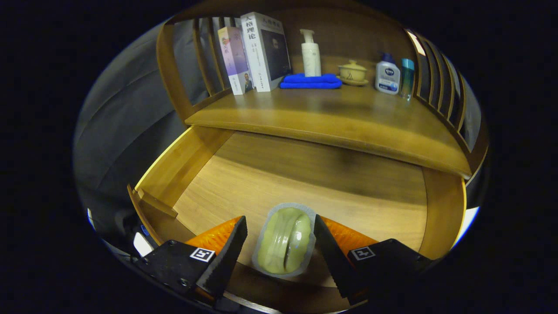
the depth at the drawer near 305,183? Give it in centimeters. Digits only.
22.2
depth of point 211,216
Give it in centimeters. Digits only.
19.7
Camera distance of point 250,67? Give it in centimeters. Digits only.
26.6
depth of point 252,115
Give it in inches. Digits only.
8.0
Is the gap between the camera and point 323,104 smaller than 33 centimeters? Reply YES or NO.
YES
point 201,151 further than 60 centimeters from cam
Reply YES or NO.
NO
